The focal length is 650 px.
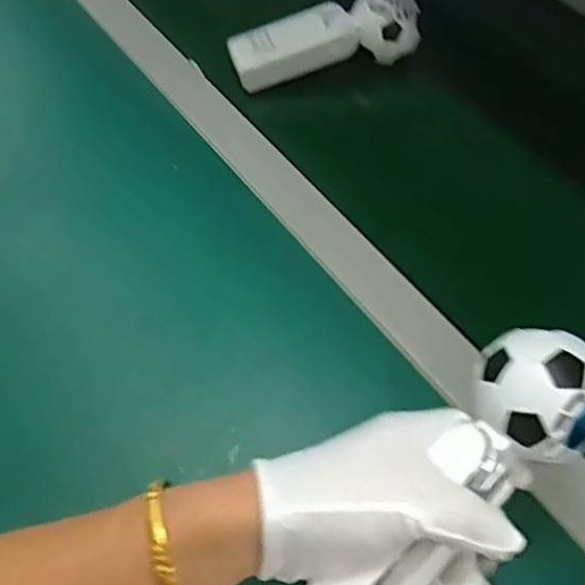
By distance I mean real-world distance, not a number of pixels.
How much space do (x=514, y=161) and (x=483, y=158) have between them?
0.096 feet

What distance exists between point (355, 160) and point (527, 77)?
0.18 m

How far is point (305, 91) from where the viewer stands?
597mm

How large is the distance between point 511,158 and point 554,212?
6.6 centimetres

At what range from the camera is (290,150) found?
594 mm

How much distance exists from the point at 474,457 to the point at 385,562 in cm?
6.0

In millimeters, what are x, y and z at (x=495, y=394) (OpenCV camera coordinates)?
(94, 47, 301)

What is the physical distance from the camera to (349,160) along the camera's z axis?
0.62 metres

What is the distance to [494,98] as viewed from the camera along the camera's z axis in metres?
0.62

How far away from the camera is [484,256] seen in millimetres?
624

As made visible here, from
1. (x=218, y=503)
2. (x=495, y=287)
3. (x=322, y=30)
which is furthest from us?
(x=495, y=287)

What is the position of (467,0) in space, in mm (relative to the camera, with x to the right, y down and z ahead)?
(163, -272, 597)

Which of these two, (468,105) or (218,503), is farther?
(468,105)

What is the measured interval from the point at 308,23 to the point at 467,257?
0.26 metres

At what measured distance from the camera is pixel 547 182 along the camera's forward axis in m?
0.62

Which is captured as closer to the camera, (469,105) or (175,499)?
(175,499)

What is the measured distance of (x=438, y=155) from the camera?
2.061 feet

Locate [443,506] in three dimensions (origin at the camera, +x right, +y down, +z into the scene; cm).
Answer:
(6.3, 8.9, 27.1)

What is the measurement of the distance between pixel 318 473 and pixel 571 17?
0.51 meters

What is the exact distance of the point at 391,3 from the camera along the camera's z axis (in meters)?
0.56

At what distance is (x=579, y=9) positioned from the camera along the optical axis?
583 mm

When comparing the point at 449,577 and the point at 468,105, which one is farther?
the point at 468,105

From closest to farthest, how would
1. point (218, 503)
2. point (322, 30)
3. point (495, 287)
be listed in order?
point (218, 503), point (322, 30), point (495, 287)
